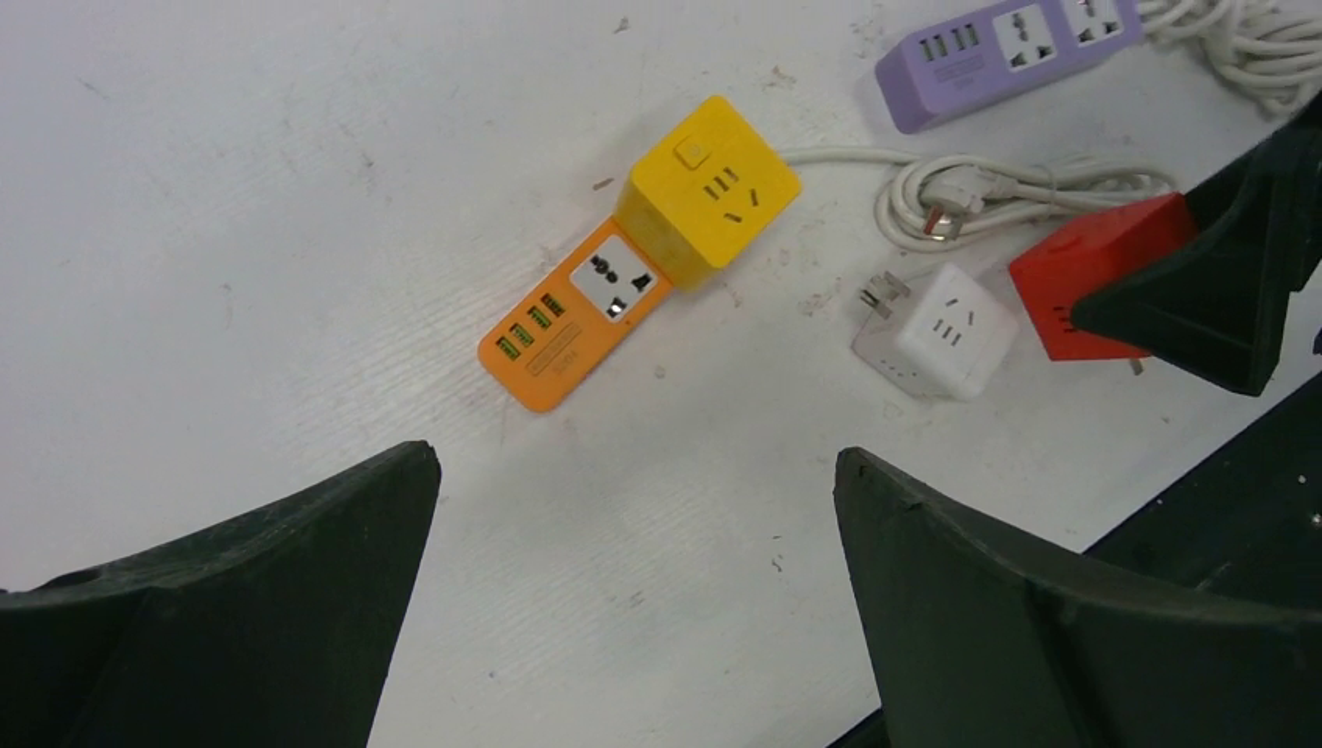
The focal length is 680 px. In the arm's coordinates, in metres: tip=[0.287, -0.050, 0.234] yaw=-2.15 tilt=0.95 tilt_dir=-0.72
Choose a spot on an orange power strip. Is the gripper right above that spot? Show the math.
Orange power strip: at (604, 289)
Where the gripper would land: (575, 431)
Offset right in the image ≈ 0.012 m
Offset up in the image ≈ 0.073 m
Image right, in the arm's axes = (cos(yaw), sin(yaw)) = (cos(-2.15), sin(-2.15)) = (-0.547, -0.837)
Image up, in the arm's axes = (-sin(yaw), cos(yaw)) = (0.837, -0.547)
Move = offset right × image right + offset up × image up = 0.012 × (-0.547, -0.837) + 0.073 × (0.837, -0.547) = (0.055, -0.050) m
New position = tip + move = (0.287, -0.050) + (0.055, -0.050) = (0.342, -0.100) m
Length of the move = √(0.055² + (-0.050)²) = 0.074 m
Lined up (within 0.02 m)? 0.074 ≥ 0.02, so no
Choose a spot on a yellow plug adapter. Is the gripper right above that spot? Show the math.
Yellow plug adapter: at (708, 187)
Where the gripper would land: (575, 431)
Offset right in the image ≈ 0.051 m
Offset up in the image ≈ 0.109 m
Image right, in the arm's axes = (cos(yaw), sin(yaw)) = (cos(-2.15), sin(-2.15)) = (-0.547, -0.837)
Image up, in the arm's axes = (-sin(yaw), cos(yaw)) = (0.837, -0.547)
Move = offset right × image right + offset up × image up = 0.051 × (-0.547, -0.837) + 0.109 × (0.837, -0.547) = (0.063, -0.102) m
New position = tip + move = (0.287, -0.050) + (0.063, -0.102) = (0.350, -0.152) m
Length of the move = √(0.063² + (-0.102)²) = 0.120 m
Lined up (within 0.02 m)? 0.120 ≥ 0.02, so no
